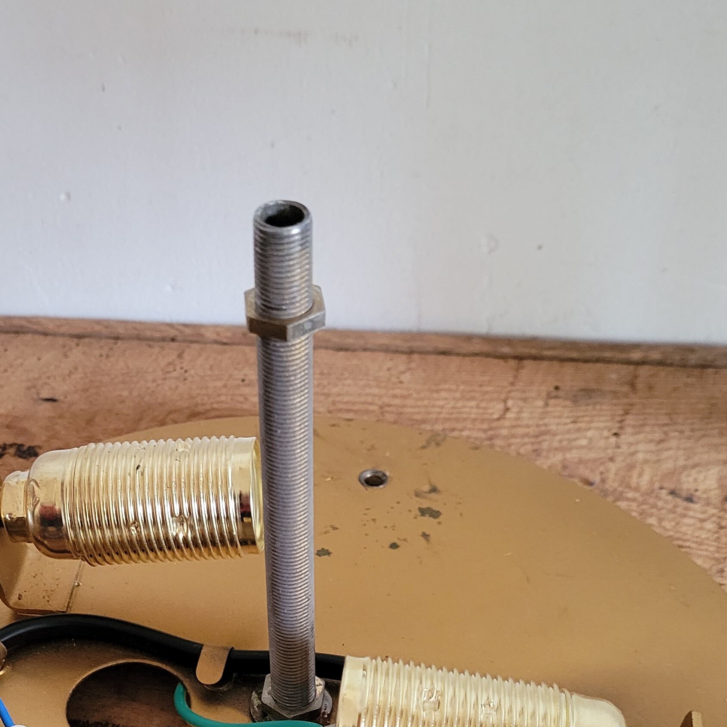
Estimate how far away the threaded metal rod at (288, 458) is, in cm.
25.4
